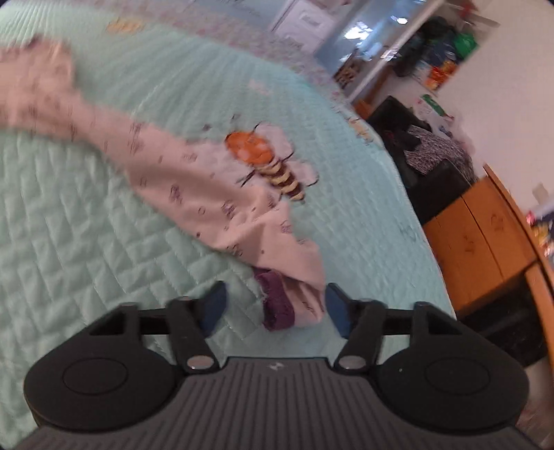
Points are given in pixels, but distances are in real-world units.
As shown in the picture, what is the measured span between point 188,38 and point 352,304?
566 mm

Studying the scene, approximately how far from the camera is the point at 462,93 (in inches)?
55.30

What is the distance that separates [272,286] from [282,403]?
0.10 meters

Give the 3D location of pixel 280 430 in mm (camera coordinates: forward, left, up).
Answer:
(38, 0, -39)

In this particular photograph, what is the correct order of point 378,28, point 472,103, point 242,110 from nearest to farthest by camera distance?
point 242,110, point 472,103, point 378,28

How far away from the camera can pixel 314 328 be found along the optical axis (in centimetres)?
16.0

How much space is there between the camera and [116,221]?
13.5cm

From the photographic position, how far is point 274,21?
58.37 inches

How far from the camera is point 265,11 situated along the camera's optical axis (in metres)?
1.40

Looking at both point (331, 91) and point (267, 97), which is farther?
point (331, 91)

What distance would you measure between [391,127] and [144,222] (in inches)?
58.14

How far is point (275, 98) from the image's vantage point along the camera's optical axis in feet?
1.31

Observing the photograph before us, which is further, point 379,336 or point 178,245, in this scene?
point 178,245

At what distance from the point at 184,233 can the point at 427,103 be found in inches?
78.92

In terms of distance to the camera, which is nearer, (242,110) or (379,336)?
(379,336)

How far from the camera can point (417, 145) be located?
4.129 feet

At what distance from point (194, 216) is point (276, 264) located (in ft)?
0.20

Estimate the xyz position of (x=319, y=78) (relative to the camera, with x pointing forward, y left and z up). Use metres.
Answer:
(0.731, -0.131, 0.484)

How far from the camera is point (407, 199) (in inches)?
17.32

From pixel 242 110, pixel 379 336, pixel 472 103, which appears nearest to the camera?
pixel 379 336

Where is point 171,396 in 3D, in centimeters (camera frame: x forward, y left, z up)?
(4.5, 2.4, -3.8)

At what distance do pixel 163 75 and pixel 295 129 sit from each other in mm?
206

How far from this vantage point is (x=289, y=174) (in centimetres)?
27.6
